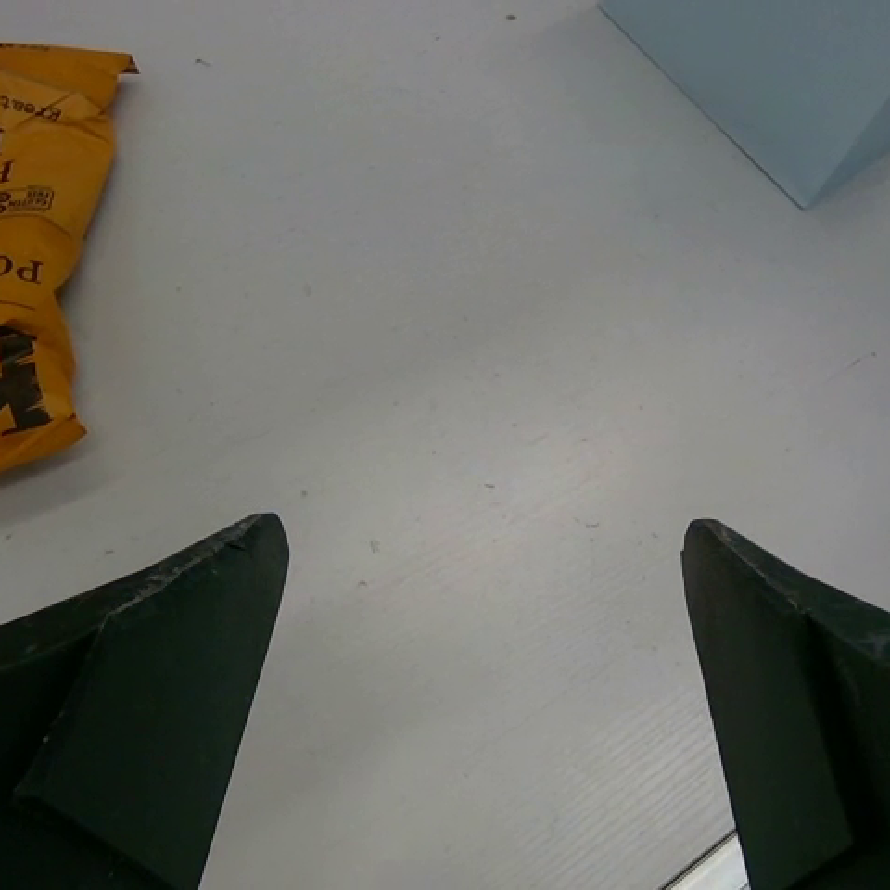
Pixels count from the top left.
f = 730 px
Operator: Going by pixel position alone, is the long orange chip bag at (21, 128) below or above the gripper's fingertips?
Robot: above
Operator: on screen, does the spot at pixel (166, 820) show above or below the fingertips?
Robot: below
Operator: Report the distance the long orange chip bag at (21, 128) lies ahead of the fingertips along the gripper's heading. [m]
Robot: 0.29 metres
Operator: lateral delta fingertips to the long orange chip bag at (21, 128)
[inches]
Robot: left 10 inches
